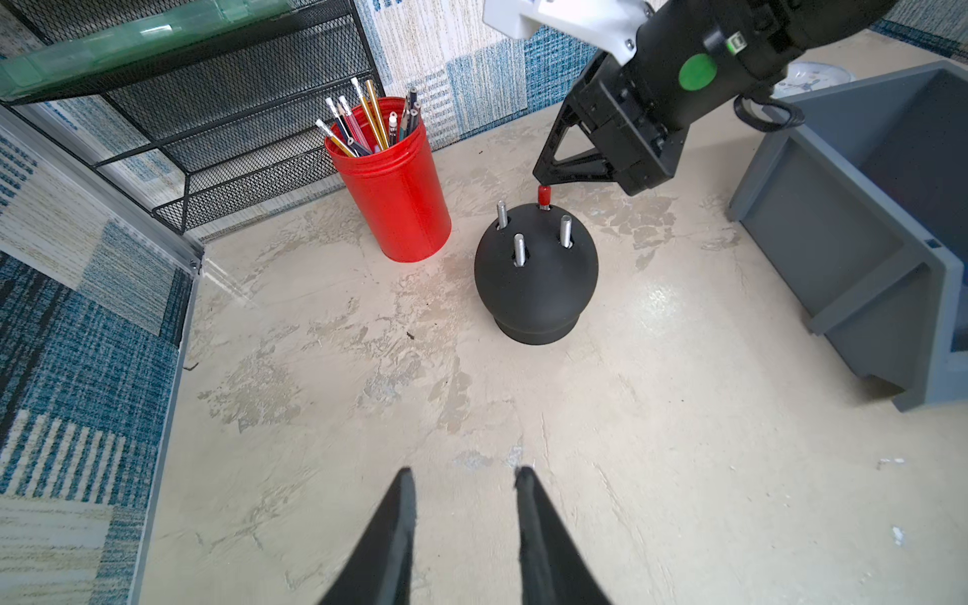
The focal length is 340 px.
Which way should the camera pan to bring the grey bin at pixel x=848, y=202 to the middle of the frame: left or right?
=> right
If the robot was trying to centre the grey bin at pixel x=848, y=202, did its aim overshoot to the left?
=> yes
